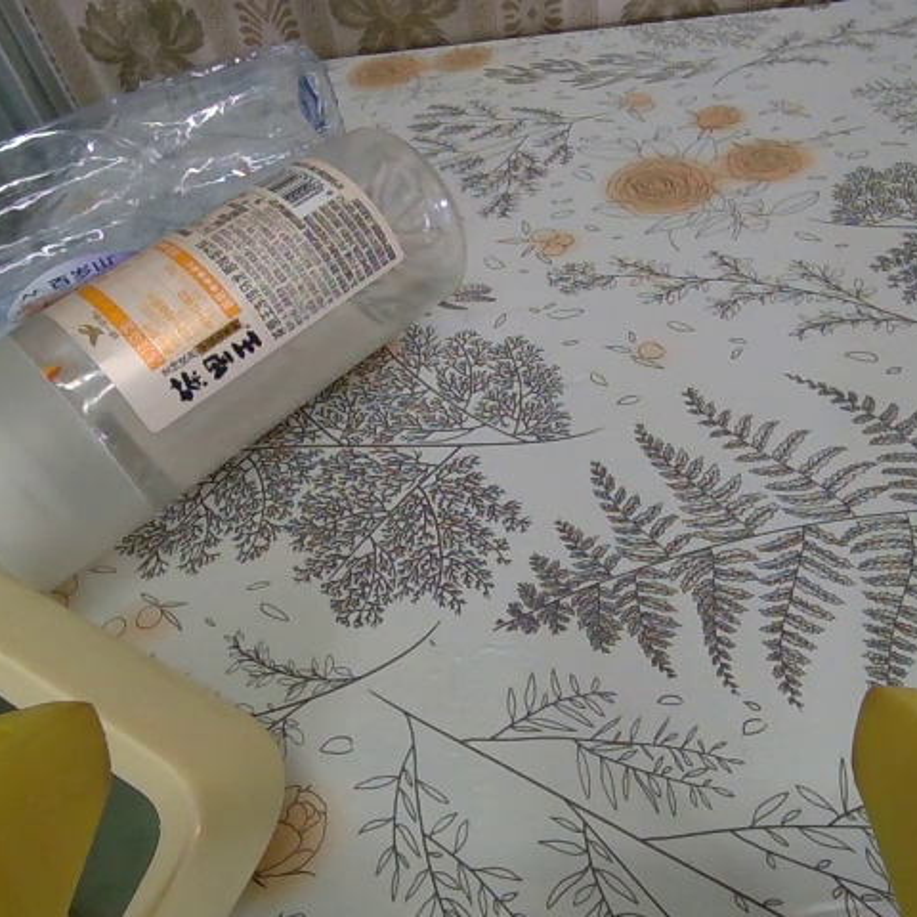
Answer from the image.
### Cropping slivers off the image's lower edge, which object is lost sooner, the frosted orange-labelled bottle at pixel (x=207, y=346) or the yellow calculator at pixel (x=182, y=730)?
The yellow calculator

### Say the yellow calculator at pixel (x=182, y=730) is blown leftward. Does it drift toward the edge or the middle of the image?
The edge

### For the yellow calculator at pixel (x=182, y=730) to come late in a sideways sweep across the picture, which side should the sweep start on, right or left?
Right

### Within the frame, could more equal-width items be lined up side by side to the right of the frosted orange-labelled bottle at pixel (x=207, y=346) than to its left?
Yes

